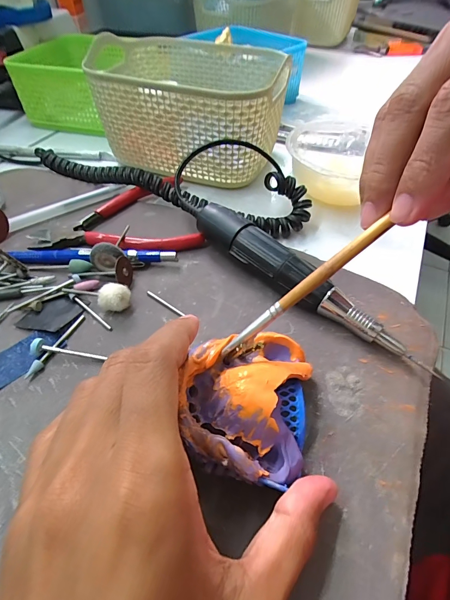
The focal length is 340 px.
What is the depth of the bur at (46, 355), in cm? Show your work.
Edges: (82, 314), (25, 379)
Physical span across the view ~ 4.9 cm
Apparent span = sqrt((82 - 25)**2 + (379 - 314)**2) = 86 px
Distance from the camera = focal length * physical span / apparent span = 340 * 4.9 / 86 = 19.4 cm
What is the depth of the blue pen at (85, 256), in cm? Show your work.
Edges: (12, 257), (177, 255)
Physical span across the view ~ 11.6 cm
Apparent span = sqrt((177 - 12)**2 + (257 - 255)**2) = 165 px
Distance from the camera = focal length * physical span / apparent span = 340 * 11.6 / 165 = 23.9 cm
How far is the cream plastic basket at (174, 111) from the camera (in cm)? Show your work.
Edges: (82, 68), (291, 68)
Physical span across the view ~ 19.5 cm
Apparent span = 291 - 82 = 209 px
Distance from the camera = focal length * physical span / apparent span = 340 * 19.5 / 209 = 31.7 cm
